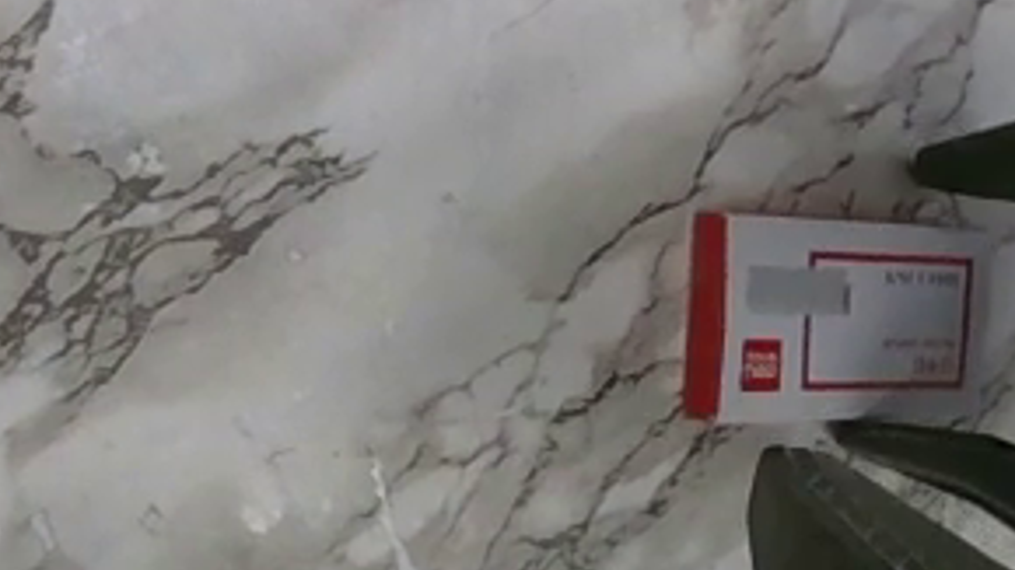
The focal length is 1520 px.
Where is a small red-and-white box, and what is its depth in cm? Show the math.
Pixel: (831, 298)
Endpoints: (825, 420), (836, 221)
Span in pixels = √((836 - 825)² + (420 - 221)²) = 199 px
Actual span ≈ 3.9 cm
Depth = focal length · actual span / span in pixels = 1520 · 3.9 / 199 = 29.8 cm
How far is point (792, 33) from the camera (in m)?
0.297
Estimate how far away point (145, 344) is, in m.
0.239
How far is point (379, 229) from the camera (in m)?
0.257
